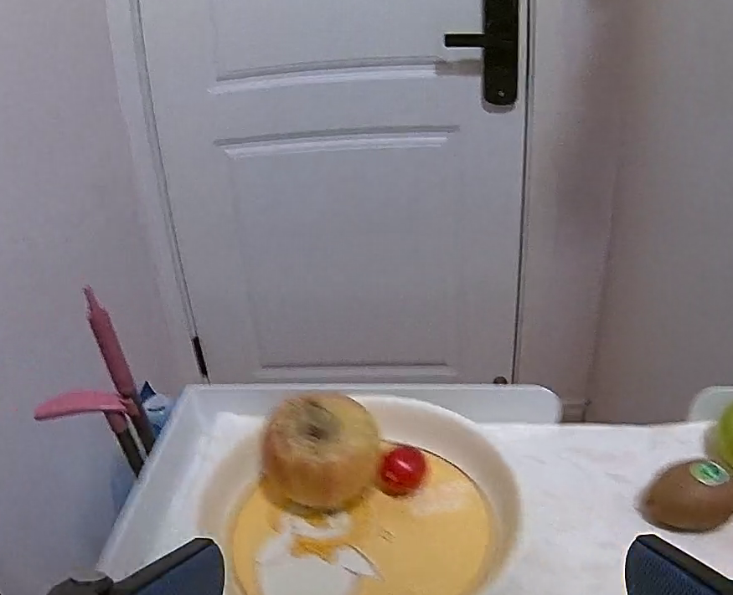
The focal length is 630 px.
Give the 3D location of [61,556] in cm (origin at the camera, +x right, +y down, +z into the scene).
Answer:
(-54.8, 42.9, 93.6)

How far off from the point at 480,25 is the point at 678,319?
0.652 meters

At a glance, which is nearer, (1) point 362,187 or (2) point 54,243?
(2) point 54,243

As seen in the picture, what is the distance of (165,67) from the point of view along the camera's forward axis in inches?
46.99

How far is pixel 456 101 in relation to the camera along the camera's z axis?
1.177 metres

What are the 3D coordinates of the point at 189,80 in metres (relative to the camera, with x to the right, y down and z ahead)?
(-0.366, -0.455, 1.204)

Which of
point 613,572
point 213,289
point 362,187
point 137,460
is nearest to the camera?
point 613,572

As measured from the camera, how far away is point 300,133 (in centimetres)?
124.3

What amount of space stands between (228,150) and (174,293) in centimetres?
37.0

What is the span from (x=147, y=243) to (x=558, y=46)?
961 millimetres

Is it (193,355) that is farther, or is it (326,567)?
(193,355)

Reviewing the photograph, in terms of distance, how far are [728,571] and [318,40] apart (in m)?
1.121

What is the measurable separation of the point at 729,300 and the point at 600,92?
1.941ft

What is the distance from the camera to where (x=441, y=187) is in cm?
126.4

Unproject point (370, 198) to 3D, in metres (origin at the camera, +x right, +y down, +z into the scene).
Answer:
(0.007, -0.206, 1.294)

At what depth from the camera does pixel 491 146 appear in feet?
3.975

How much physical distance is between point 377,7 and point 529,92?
33.6cm

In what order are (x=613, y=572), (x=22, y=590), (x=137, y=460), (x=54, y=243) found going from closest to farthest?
1. (x=613, y=572)
2. (x=137, y=460)
3. (x=22, y=590)
4. (x=54, y=243)

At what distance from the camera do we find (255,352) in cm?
150.2

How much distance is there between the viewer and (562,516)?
1.195 ft

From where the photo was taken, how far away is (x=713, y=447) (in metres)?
0.403

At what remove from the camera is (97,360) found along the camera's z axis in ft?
3.756

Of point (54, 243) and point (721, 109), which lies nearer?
point (721, 109)
